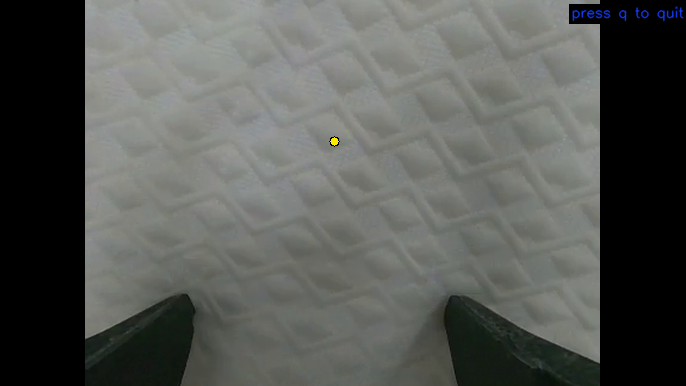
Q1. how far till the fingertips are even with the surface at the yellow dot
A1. 2.7 centimetres

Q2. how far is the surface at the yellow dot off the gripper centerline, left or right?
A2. right 0.5 centimetres

